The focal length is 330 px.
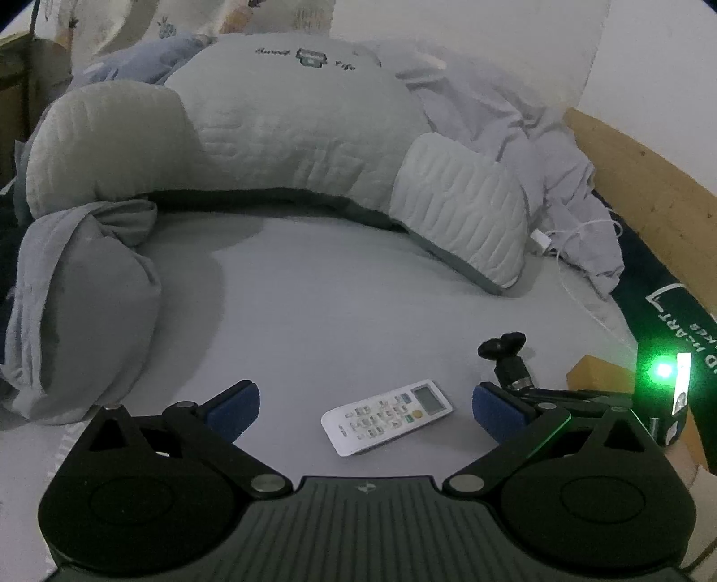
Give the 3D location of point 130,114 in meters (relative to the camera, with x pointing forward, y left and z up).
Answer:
(0.266, 0.279, 0.224)

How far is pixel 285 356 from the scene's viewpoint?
337 mm

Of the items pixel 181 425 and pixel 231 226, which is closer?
pixel 181 425

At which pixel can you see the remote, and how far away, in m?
(388, 417), 0.304 m

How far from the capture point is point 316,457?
0.879 ft

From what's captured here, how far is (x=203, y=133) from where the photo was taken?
362mm

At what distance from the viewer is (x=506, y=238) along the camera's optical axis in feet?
1.485

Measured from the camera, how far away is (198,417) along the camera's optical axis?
3.55 inches

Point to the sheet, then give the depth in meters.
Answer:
(336, 305), 0.410 meters

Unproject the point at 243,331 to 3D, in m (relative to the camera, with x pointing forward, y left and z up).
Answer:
(0.343, 0.137, -0.027)

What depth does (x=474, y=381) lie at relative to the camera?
37.5 centimetres

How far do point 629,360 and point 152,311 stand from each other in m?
0.764

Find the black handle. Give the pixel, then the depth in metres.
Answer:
[509,358], 0.337 metres

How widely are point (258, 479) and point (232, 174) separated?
0.452 metres

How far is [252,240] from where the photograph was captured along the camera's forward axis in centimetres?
45.7

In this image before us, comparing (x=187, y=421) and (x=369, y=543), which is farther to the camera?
(x=187, y=421)

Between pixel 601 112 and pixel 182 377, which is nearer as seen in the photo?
pixel 182 377

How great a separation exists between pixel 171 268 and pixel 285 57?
1.175 ft

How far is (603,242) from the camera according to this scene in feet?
2.288

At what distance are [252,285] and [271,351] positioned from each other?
0.103 metres
